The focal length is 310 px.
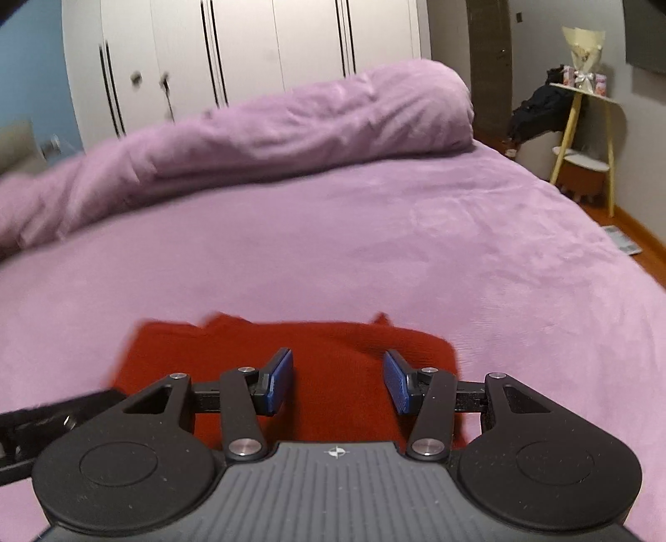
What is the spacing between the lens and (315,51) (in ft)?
4.66

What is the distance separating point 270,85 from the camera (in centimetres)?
153.6

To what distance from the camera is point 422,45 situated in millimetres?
1385

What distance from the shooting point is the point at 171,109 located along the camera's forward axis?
1.53 meters

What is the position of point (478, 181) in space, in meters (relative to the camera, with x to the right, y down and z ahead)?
(0.226, -0.163, 0.439)

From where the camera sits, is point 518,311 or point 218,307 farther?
point 218,307

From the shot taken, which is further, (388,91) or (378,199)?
(388,91)

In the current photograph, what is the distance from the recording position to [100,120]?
1.47m

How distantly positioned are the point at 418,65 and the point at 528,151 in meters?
1.51

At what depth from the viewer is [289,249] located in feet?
1.15

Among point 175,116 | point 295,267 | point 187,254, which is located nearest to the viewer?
point 295,267

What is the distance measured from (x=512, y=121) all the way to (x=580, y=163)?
2.040 ft

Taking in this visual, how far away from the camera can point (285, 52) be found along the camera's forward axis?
1.41 metres

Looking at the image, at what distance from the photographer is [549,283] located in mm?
244

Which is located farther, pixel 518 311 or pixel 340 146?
pixel 340 146

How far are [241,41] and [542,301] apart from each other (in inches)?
76.77

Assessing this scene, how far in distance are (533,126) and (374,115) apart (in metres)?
1.64

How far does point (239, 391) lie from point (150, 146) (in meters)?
0.66

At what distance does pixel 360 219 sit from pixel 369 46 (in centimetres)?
165.3

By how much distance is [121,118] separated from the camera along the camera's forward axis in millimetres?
1498

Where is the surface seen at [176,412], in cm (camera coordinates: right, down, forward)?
(-4.1, 3.3, 6.7)

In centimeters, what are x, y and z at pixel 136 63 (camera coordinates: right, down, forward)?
(-128.2, -140.4, 128.2)

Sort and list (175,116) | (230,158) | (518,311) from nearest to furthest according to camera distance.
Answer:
(518,311), (230,158), (175,116)
